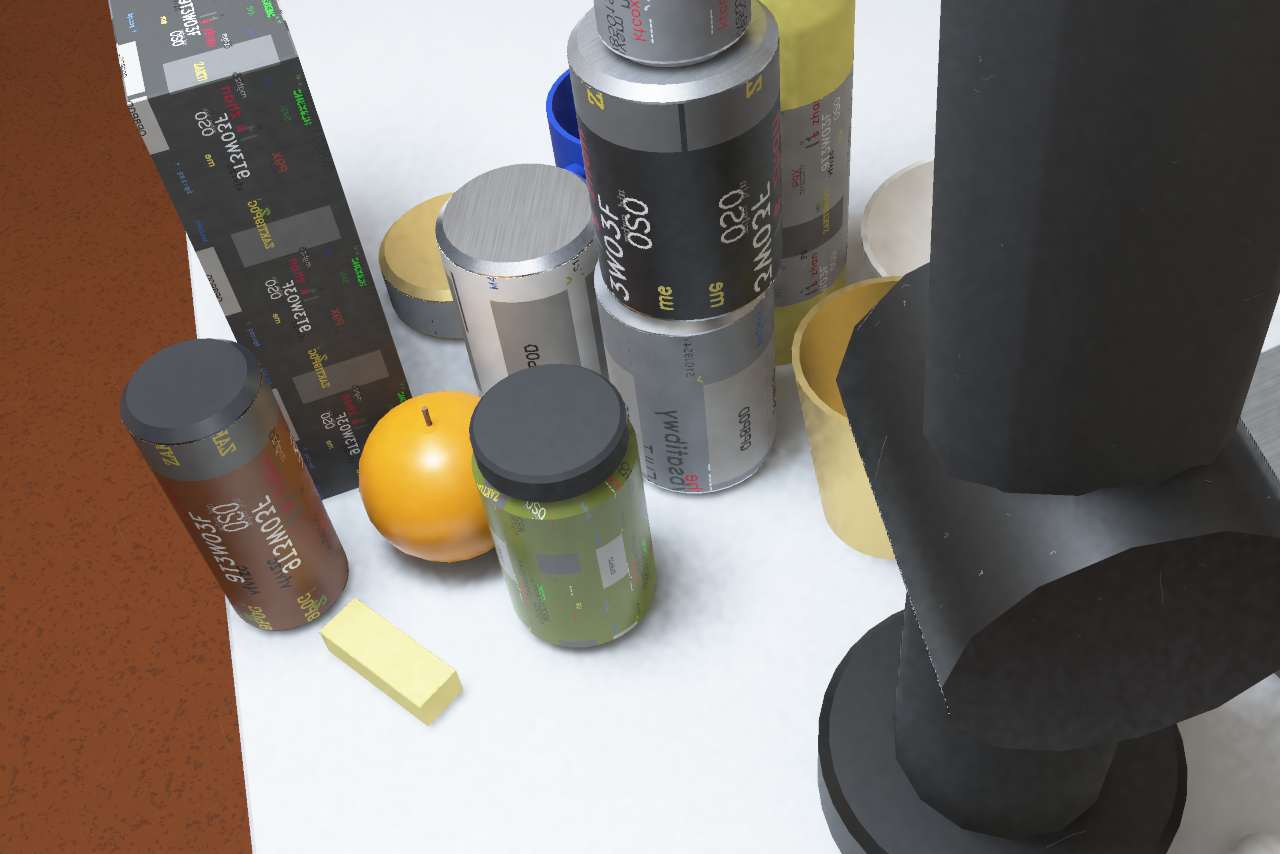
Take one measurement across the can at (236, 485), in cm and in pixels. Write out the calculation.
Physical size ≈ 5.1 cm
Opposite edges: (178, 514), (300, 454)
Apparent size = √((300 - 178)² + (514 - 454)²) = 136 px
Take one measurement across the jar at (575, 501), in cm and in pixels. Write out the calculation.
Physical size ≈ 6.1 cm
Opposite edges: (489, 528), (642, 482)
Apparent size = √((642 - 489)² + (528 - 482)²) = 160 px
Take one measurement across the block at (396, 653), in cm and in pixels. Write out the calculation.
Physical size ≈ 2.4 cm
Opposite edges: (373, 684), (409, 636)
Apparent size = √((409 - 373)² + (684 - 636)²) = 60 px
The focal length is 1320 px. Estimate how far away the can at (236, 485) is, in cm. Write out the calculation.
Depth = focal length · physical size / apparent size = 1320 · 5.1 / 136 = 49.5 cm
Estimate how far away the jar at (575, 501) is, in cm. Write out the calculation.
Depth = focal length · physical size / apparent size = 1320 · 6.1 / 160 = 50.3 cm
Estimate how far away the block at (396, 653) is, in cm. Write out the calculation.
Depth = focal length · physical size / apparent size = 1320 · 2.4 / 60 = 52.8 cm
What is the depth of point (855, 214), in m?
0.715
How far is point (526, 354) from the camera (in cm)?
58.6
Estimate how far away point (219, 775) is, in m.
1.325
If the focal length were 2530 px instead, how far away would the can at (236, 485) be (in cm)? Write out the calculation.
Depth = focal length · physical size / apparent size = 2530 · 5.1 / 136 = 94.9 cm
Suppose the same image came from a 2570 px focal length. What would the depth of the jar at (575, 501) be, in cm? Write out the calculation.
Depth = focal length · physical size / apparent size = 2570 · 6.1 / 160 = 98.0 cm
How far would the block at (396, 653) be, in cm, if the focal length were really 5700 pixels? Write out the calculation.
Depth = focal length · physical size / apparent size = 5700 · 2.4 / 60 = 228.0 cm
